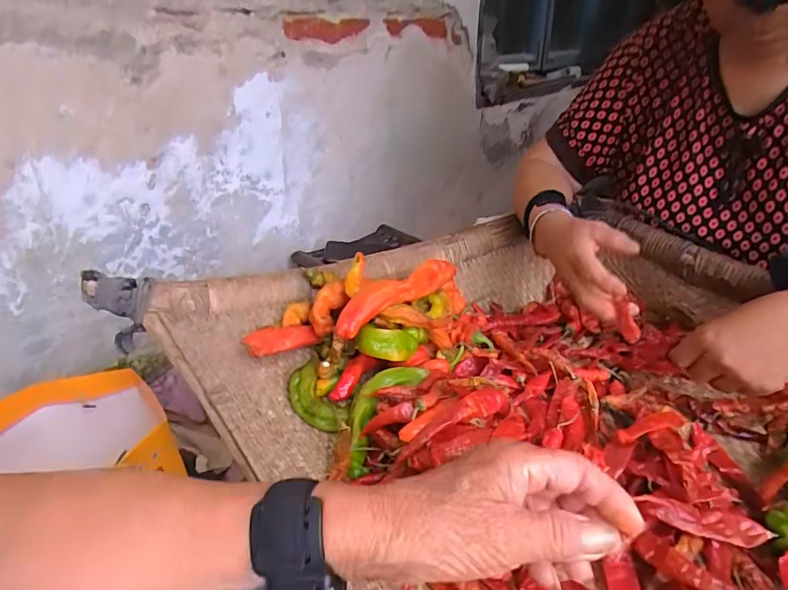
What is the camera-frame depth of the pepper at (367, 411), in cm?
43.0
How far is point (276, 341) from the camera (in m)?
0.473
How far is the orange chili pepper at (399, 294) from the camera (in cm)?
49.0
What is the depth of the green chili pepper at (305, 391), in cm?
45.6
